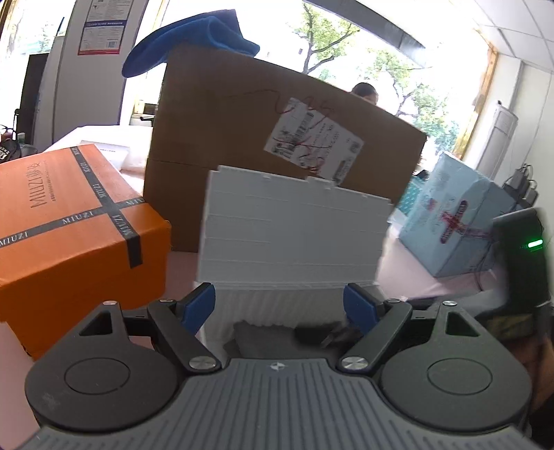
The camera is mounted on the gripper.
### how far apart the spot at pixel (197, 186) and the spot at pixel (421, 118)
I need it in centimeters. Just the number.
426.2

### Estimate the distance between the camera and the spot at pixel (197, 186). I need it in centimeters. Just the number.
32.0

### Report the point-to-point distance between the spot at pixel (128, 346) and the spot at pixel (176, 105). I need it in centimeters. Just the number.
27.0

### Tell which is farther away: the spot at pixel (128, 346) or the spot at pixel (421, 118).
spot at pixel (421, 118)

